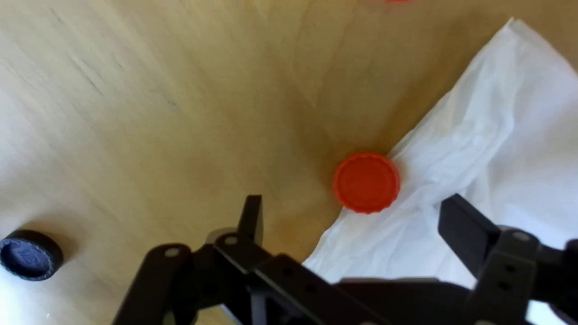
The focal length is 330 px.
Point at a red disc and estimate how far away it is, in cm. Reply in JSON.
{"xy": [367, 182], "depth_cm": 16.2}
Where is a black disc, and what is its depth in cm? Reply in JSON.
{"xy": [30, 256], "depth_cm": 18.4}
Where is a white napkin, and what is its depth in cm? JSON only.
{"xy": [533, 149], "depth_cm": 15.9}
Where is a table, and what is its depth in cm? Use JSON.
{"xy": [180, 113], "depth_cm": 15.3}
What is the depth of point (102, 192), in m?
0.172
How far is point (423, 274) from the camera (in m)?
0.199
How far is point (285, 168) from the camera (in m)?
0.167
